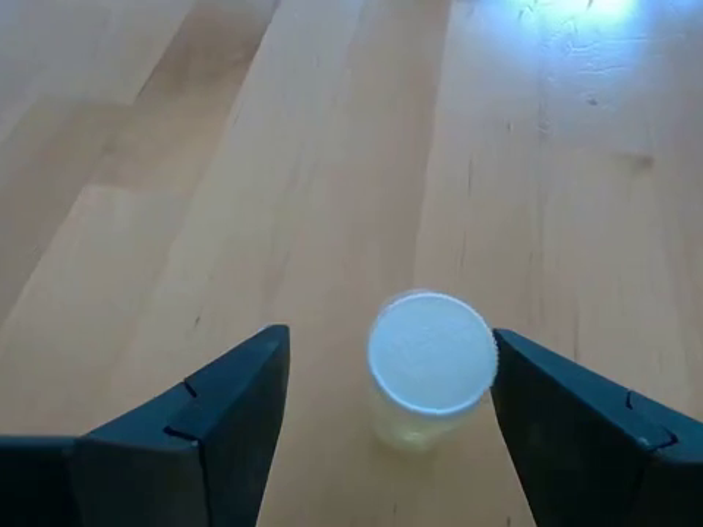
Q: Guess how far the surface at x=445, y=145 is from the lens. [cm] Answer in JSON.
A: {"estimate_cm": 20.8}
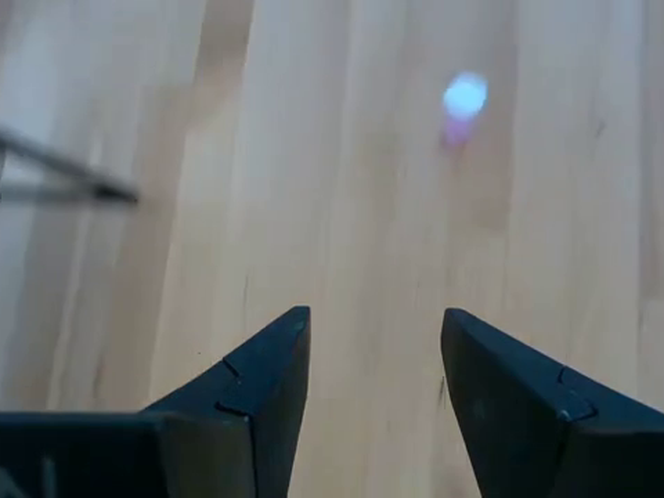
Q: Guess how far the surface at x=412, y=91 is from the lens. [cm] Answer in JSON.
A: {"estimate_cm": 37.7}
